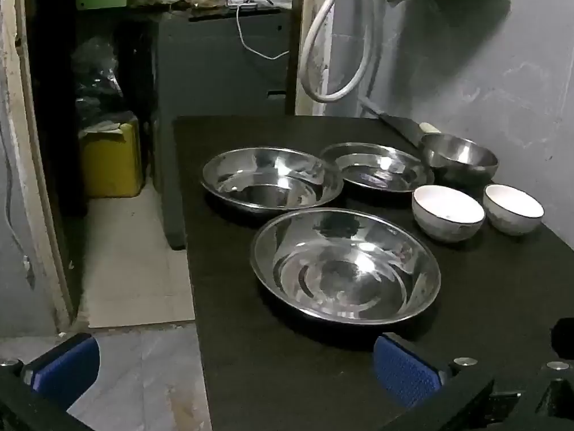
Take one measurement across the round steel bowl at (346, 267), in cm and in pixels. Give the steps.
Actual span ≈ 16.6 cm
Opposite edges: (251, 246), (439, 288)
Apparent span = sqrt((439 - 251)^2 + (288 - 246)^2) = 193 px
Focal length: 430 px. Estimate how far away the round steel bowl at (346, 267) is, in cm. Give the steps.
Depth = focal length * actual span / apparent span = 430 * 16.6 / 193 = 37.0 cm
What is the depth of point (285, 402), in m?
0.27
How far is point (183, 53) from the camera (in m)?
1.26
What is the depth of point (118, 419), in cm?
103.6
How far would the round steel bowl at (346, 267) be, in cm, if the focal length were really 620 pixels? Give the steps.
Depth = focal length * actual span / apparent span = 620 * 16.6 / 193 = 53.3 cm
